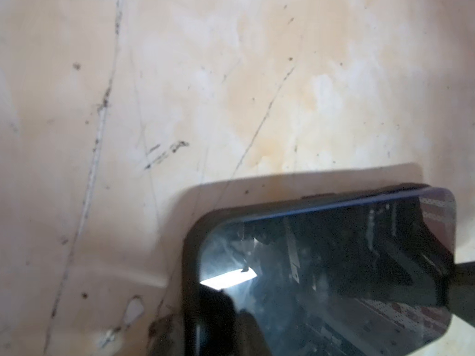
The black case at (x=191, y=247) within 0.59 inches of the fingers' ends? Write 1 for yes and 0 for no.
0
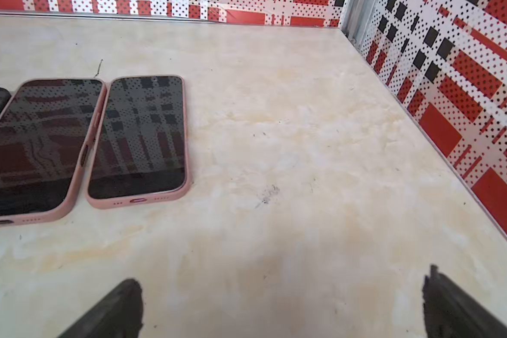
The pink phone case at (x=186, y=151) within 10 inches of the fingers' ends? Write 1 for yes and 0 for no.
1
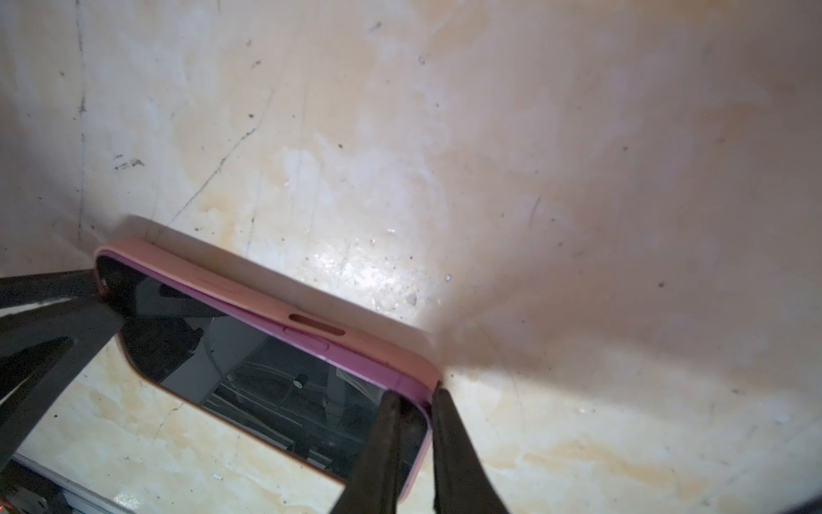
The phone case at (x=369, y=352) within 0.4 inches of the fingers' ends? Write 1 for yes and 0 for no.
0
